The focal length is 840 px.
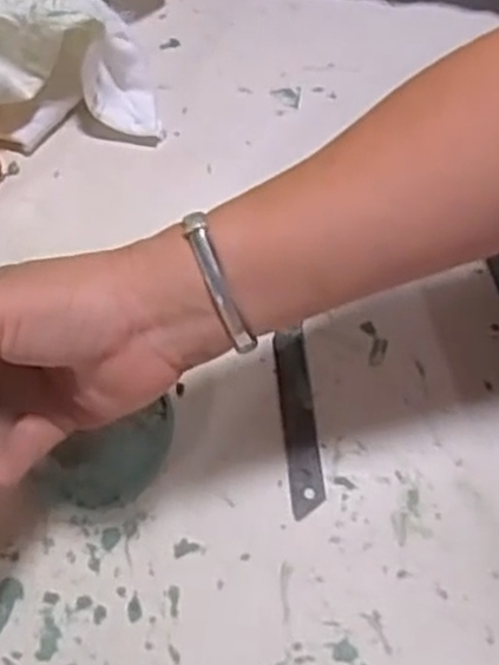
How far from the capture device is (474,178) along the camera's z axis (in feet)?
1.018

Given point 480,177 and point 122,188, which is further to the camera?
point 122,188

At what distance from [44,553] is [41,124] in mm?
241

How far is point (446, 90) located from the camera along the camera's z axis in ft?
1.022

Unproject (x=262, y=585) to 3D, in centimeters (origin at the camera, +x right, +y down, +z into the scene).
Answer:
(0.6, 11.8, 45.0)

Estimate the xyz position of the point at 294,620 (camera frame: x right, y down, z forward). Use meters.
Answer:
(0.021, 0.132, 0.446)

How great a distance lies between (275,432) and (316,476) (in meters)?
0.030

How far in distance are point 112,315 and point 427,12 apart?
13.80 inches

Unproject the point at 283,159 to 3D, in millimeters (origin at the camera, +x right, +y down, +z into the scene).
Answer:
(21, -108, 512)

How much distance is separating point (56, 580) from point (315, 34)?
0.359m

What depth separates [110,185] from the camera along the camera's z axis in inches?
20.05

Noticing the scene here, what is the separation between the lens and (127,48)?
0.490 meters

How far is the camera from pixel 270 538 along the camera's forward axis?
456 mm

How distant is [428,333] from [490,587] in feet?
0.407

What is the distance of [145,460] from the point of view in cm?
46.0

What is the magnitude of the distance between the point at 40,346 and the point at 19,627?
0.176 m

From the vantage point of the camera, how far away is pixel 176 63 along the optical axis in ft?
1.745

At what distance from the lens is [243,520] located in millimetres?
457

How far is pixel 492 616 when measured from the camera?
1.467 feet
